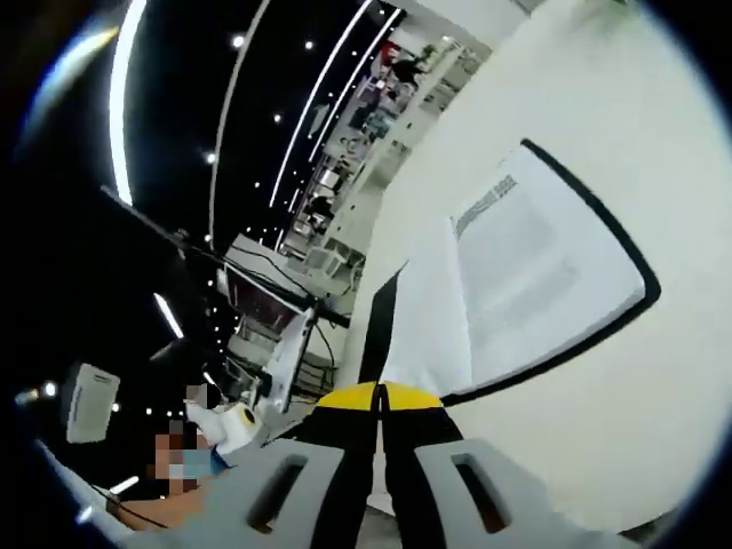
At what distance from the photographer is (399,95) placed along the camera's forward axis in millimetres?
3318

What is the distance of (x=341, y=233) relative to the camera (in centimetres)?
293.6

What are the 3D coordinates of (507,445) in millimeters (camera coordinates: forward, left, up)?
(152, -116, -146)

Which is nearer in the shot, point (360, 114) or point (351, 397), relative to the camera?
point (351, 397)

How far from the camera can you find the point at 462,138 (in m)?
0.529

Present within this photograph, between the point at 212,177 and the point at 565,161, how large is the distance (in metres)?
3.585

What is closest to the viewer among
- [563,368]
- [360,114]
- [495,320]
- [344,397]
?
[344,397]

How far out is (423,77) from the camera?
2.170m

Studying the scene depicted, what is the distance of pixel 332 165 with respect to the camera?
560.6 cm

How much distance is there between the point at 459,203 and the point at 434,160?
32.6cm

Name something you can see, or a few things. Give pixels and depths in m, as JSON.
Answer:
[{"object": "folder", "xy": [536, 285], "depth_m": 0.195}]

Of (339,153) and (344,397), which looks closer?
(344,397)

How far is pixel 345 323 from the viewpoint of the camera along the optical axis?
2.560 feet

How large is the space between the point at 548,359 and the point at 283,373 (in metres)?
0.623

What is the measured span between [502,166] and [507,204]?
9.2 cm

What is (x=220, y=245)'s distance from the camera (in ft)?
13.846

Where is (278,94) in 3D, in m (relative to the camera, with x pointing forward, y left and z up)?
(3.011, 1.682, 3.212)

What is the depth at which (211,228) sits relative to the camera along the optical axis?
10.632 feet
